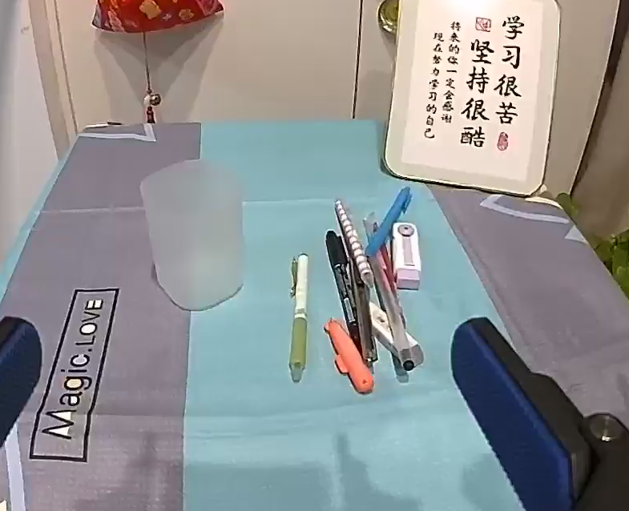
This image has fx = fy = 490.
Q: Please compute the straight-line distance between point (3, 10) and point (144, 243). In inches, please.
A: approx. 20.6 inches
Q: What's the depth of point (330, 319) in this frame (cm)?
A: approx. 37.3 centimetres
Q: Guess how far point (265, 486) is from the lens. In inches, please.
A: approx. 10.8 inches
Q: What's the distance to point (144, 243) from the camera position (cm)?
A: approx. 43.4 centimetres
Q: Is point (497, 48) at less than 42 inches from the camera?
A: yes
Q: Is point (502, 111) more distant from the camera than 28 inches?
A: no
